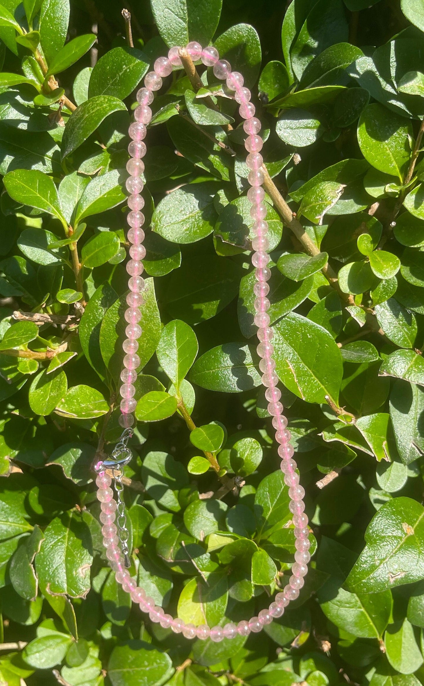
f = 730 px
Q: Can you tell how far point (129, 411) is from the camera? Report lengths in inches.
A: 9.6in
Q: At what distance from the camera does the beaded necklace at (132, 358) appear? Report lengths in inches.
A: 9.5in
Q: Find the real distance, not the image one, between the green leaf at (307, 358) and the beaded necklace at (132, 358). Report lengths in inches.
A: 2.3in
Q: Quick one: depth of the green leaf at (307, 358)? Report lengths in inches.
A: 9.5in
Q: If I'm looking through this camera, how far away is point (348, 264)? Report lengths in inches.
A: 9.4in
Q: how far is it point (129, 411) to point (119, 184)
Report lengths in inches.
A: 3.0in
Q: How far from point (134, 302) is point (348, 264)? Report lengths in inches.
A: 2.8in
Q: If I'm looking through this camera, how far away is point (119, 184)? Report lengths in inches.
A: 9.4in
